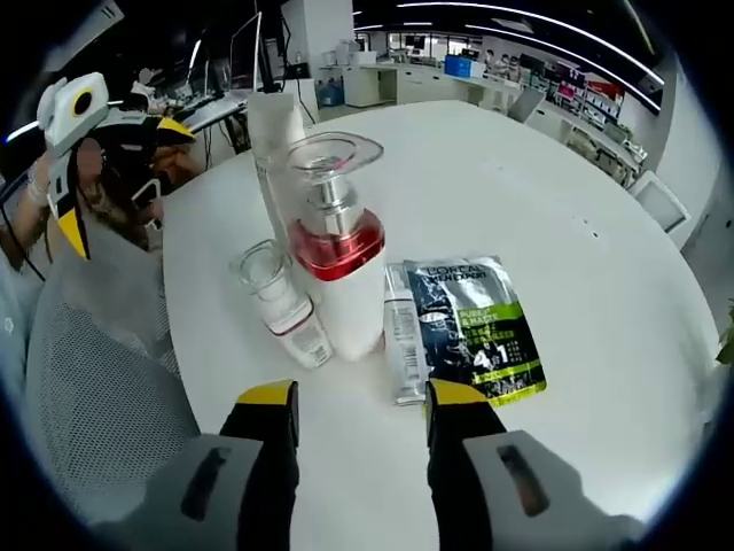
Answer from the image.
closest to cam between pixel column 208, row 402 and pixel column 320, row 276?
pixel column 320, row 276
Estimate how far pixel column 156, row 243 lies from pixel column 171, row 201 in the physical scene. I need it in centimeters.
14.9
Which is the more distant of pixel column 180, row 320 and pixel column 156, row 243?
pixel column 156, row 243
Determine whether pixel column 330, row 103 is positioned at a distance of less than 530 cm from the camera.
yes
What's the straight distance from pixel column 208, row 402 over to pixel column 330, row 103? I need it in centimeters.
401.0
